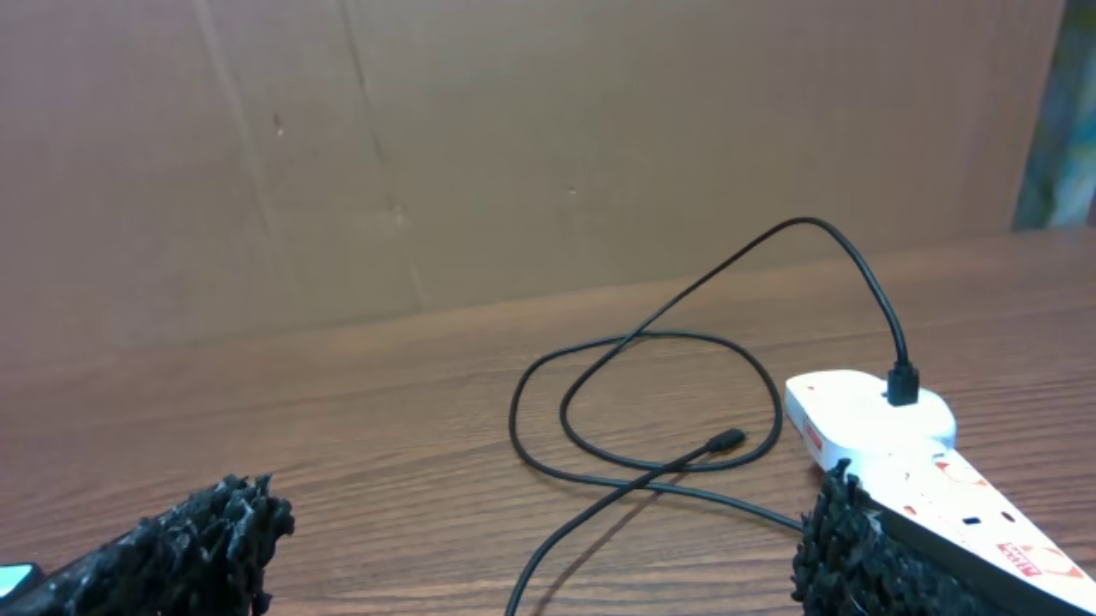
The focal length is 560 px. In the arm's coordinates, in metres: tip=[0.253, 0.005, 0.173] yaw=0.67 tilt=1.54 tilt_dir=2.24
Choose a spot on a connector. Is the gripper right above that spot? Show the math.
Connector: pixel (903, 379)
Spot straight below the gripper: below the picture
Error right in the picture ≈ 0.169 m
Error up in the picture ≈ 0.168 m
Picture right, in the arm's axes = (cos(yaw), sin(yaw)) = (cos(0.67), sin(0.67)) = (0.784, 0.621)
Picture up, in the arm's axes = (-sin(yaw), cos(yaw)) = (-0.621, 0.784)
Move = error right * picture right + error up * picture up = 0.169 * (0.784, 0.621) + 0.168 * (-0.621, 0.784) = (0.028, 0.237) m
New position = tip + move = (0.253, 0.005) + (0.028, 0.237) = (0.281, 0.242) m
Distance to move = sqrt(0.028^2 + 0.237^2) = 0.239 m
Lined up (within 0.02 m)? 0.239 >= 0.02, so no
